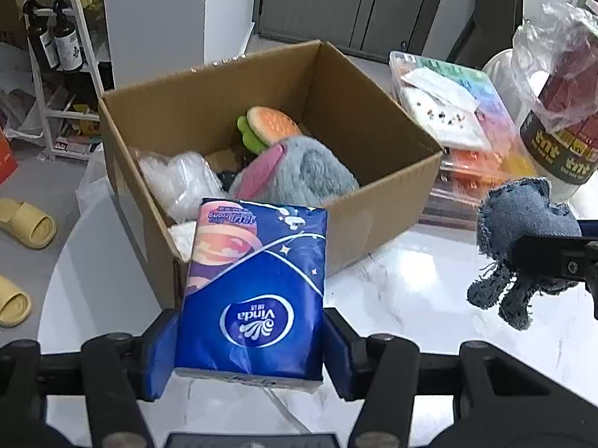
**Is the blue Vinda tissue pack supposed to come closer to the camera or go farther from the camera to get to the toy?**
Farther

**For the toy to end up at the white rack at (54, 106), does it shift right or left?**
Left

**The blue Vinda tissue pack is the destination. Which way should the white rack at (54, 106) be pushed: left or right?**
Right

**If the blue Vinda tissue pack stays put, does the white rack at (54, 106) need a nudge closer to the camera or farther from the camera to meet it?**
Closer

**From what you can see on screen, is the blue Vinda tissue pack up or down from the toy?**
Down

